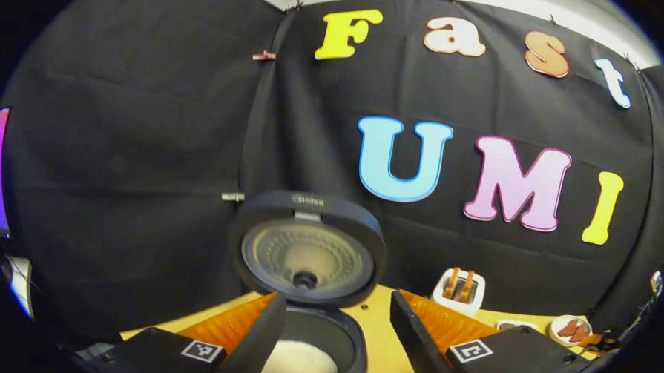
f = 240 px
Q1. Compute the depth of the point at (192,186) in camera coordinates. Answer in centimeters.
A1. The depth is 78.9 centimeters.

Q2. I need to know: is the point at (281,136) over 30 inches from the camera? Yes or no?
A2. Yes

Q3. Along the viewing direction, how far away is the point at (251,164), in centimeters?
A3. Around 97.1 centimeters.

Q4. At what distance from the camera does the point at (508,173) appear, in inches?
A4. About 23.5 inches from the camera.

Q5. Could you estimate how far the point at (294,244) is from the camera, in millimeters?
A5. About 332 millimeters from the camera.

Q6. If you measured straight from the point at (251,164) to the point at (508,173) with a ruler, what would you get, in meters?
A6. Best guess: 0.979 meters.

